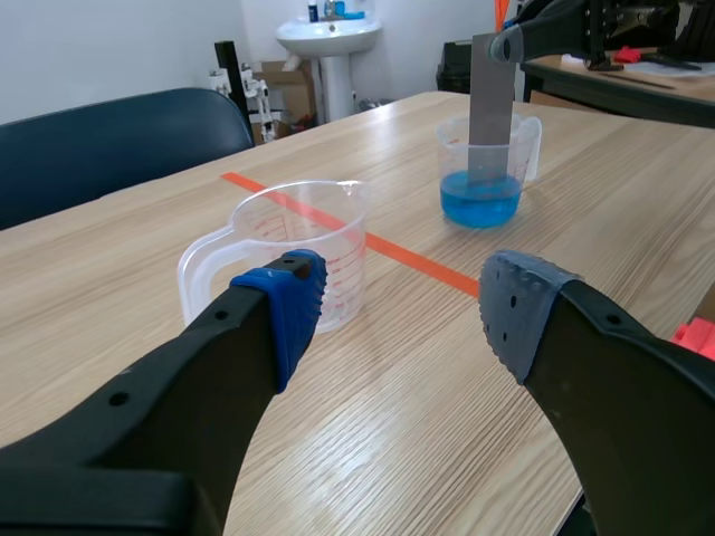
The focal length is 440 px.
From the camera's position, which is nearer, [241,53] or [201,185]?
[201,185]

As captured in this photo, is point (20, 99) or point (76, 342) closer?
point (76, 342)

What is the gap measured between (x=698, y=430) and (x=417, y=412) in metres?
0.198

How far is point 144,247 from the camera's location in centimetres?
44.5

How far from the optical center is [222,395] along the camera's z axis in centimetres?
9.3

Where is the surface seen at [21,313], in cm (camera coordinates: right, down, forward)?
(-28.3, 3.1, 36.2)

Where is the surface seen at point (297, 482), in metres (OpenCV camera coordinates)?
(-0.033, 0.107, 0.226)

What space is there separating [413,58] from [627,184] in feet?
7.925

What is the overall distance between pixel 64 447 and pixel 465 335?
0.274 m

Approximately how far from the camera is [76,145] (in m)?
0.670

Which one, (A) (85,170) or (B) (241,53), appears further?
(B) (241,53)

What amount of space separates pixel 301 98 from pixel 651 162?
91.07 inches

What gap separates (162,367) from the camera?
0.079m

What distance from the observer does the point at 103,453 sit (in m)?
0.060

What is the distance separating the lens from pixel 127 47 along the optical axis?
1.901m

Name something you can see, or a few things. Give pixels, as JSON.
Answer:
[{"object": "empty clear measuring cup", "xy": [313, 240]}]

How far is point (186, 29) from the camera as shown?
207.9 cm

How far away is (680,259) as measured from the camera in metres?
0.369
